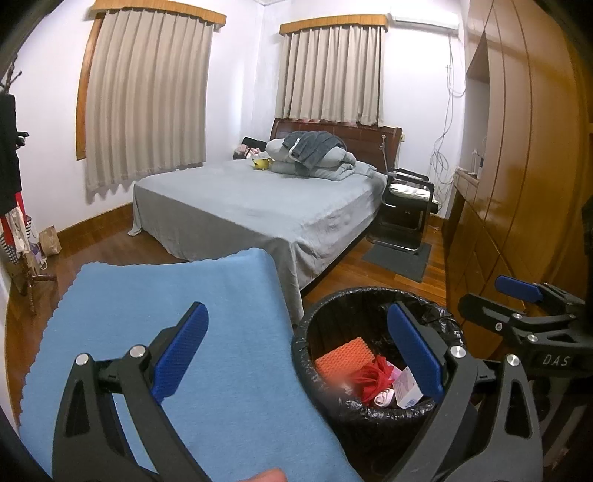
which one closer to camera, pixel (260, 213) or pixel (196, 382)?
Pixel (196, 382)

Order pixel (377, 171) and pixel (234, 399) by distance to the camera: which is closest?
Pixel (234, 399)

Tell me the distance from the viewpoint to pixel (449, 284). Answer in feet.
4.4 ft

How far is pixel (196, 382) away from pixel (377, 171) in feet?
8.6 ft

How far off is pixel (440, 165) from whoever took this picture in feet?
7.0 ft

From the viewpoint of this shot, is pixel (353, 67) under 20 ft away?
Yes

